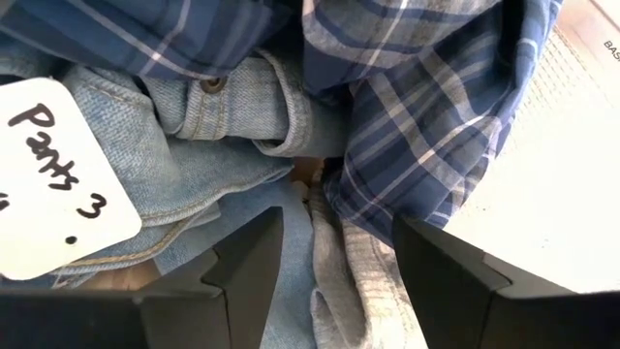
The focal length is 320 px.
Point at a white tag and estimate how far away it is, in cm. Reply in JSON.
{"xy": [53, 179], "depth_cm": 8.2}
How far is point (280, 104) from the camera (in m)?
0.12
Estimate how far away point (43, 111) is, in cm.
7.9
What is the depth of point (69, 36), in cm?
6.7
